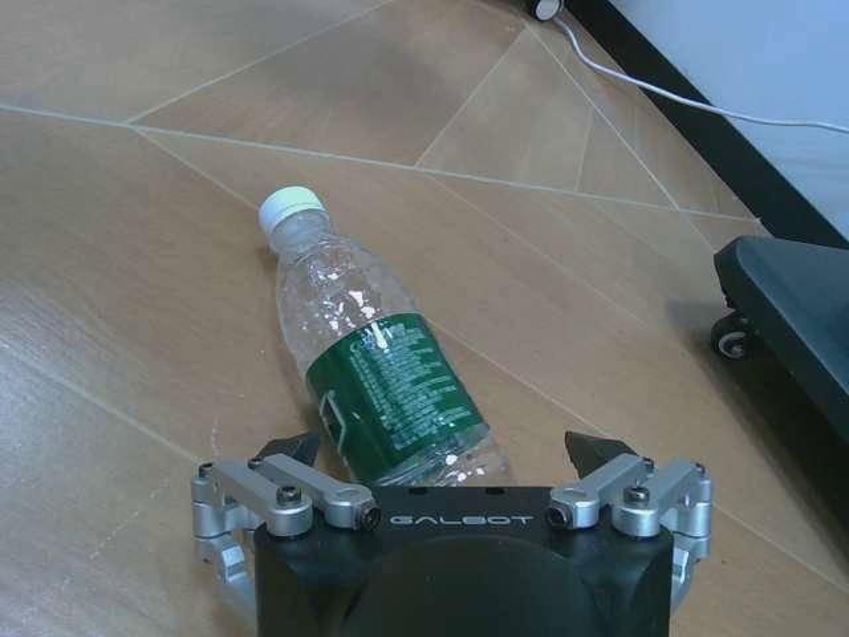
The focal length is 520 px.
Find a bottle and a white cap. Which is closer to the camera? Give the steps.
Bottle: pixel (402, 418), depth ≈ 18.4 cm
White cap: pixel (289, 199), depth ≈ 25.4 cm
Depths: 18.4 < 25.4
Closer: bottle
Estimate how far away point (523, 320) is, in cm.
35.2
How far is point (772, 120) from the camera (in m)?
0.736
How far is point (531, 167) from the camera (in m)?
0.501
